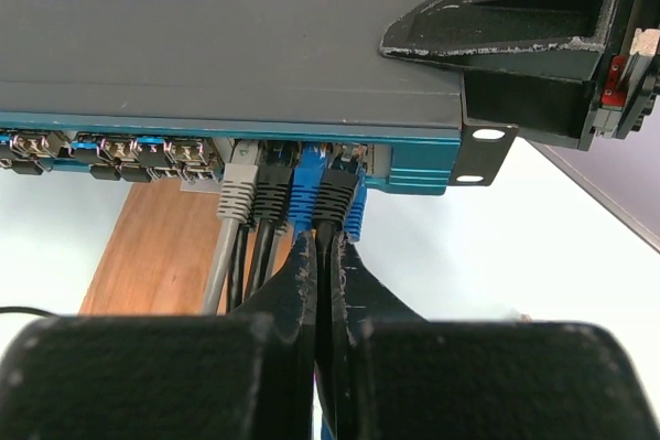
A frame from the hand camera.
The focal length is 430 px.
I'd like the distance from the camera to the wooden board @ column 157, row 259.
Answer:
18.5 inches.
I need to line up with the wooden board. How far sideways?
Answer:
Left by 7.4 inches.
